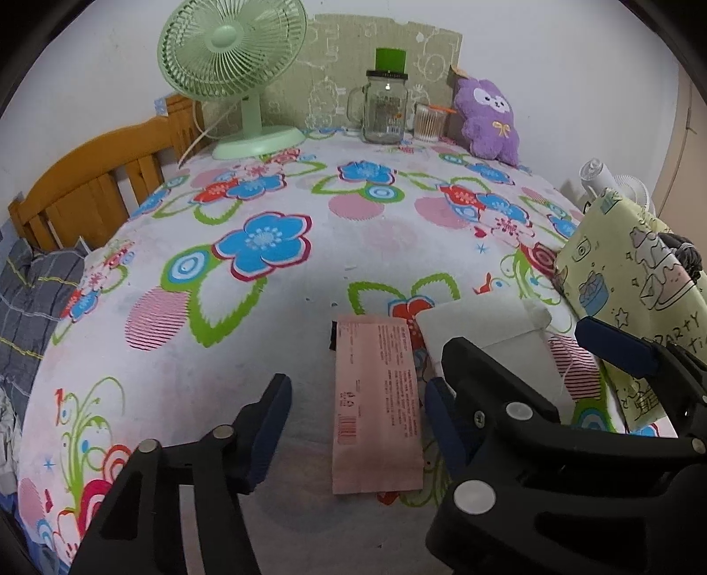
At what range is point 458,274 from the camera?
0.19 meters

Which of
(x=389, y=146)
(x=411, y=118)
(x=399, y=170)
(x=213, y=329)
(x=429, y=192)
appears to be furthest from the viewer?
(x=411, y=118)

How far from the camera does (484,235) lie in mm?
232

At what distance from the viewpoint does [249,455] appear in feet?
0.21

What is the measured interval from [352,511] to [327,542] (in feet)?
0.06

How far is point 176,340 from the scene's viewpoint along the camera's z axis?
0.467ft

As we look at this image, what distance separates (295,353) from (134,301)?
0.14 m

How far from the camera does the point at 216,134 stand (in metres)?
0.46

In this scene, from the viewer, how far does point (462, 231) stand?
232mm

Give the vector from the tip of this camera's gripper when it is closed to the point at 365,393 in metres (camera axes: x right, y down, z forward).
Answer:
(0.004, 0.004, -0.010)

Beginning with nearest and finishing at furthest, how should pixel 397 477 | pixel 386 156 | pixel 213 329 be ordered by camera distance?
1. pixel 397 477
2. pixel 213 329
3. pixel 386 156

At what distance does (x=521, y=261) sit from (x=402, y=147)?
319 millimetres

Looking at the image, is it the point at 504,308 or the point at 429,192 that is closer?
the point at 504,308

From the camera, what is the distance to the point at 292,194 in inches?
10.47

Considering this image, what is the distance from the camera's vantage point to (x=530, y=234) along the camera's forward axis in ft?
0.81

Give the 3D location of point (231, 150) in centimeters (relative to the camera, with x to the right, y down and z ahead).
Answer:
(-20.8, -26.3, 36.2)

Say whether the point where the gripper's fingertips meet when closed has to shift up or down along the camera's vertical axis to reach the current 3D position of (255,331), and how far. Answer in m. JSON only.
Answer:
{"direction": "up", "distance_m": 0.021}

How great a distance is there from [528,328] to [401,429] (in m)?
0.09

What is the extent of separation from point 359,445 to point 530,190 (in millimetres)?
446

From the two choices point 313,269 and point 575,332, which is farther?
point 313,269

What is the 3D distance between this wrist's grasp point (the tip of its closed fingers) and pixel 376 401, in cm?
1.7

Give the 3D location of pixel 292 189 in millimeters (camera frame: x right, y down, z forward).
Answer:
(-71, -133, 276)

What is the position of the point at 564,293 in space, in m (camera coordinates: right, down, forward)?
(0.178, -0.014, 0.182)

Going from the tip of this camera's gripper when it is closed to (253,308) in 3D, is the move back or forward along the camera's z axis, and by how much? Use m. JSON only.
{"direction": "forward", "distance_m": 0.032}

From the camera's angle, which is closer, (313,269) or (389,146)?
(313,269)

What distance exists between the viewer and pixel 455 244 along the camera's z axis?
8.55 inches

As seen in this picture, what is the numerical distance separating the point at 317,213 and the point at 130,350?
19.4 centimetres
